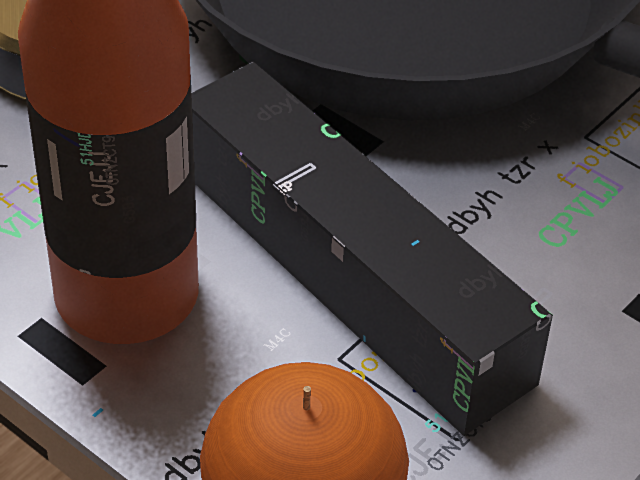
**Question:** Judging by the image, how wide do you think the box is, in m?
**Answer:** I'd estimate 0.059 meters.

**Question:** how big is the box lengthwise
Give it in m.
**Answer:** Looks like 0.189 meters.

